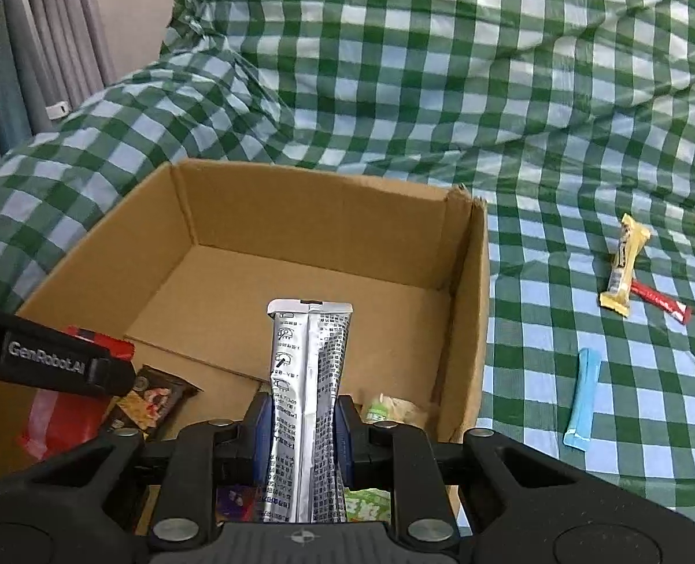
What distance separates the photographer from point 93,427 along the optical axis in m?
0.177

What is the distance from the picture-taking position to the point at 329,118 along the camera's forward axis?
614 millimetres

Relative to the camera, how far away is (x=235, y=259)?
415 millimetres

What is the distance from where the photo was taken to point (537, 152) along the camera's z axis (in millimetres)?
537

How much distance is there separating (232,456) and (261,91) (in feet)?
2.009

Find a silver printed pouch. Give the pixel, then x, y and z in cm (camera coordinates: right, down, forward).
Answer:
(308, 355), at (-1.4, 2.6, 15.5)

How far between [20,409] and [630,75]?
2.498 feet

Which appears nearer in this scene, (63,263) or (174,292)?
(63,263)

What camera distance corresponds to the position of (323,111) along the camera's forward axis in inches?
23.94

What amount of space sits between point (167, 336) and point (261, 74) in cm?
43.4

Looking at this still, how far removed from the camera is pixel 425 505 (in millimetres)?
63

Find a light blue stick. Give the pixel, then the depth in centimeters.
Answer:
(583, 398), 32.2 centimeters

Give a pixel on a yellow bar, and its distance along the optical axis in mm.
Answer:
[623,274], 397 mm

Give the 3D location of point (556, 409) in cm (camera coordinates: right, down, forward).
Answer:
(17.7, 10.3, 32.1)

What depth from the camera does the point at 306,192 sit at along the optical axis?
1.162ft

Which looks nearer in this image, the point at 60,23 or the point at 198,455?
the point at 198,455

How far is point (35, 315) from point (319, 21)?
0.523 metres

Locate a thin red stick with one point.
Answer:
[661, 302]

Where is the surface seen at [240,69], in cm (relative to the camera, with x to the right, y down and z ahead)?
(-15.3, -32.2, 58.1)

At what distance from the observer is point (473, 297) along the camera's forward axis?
0.265 m

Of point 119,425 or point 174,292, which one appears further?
point 174,292

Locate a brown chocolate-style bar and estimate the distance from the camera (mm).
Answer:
(152, 398), 283 mm
